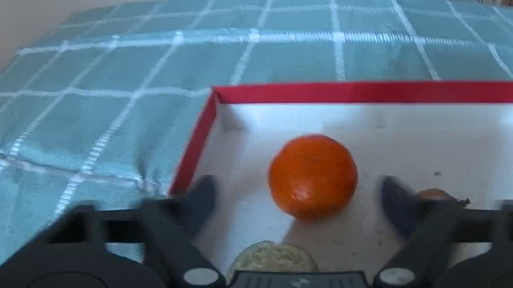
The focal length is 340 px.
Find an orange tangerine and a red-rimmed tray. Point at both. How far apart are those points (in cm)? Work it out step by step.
Orange tangerine: pixel (313, 177), depth ≈ 14.9 cm
Red-rimmed tray: pixel (398, 91), depth ≈ 21.7 cm
Gap in the image plane ≈ 7.3 cm
Depth gap = 21.7 − 14.9 = 6.8 cm
Straight-line distance = √(gap in the image plane² + depth gap²) = √(7.3² + 6.8²) = 10.0 cm
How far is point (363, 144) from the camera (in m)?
0.211
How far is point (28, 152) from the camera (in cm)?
20.3
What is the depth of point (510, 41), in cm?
36.0
